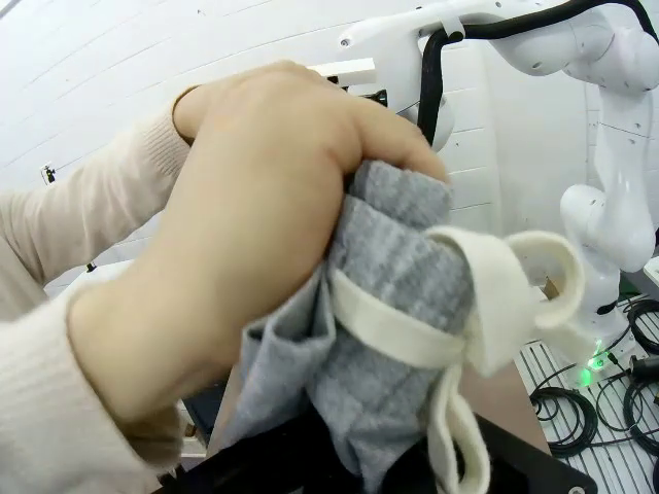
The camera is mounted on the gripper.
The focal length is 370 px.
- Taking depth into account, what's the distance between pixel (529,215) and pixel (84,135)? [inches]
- roughly 91.9 in
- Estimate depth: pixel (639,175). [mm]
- That's 439 mm.
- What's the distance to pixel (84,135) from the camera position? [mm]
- Pixel (84,135) sits about 1591 mm away.
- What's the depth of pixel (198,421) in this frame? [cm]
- Looks like 130.0 cm.
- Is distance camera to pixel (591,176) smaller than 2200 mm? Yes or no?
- Yes
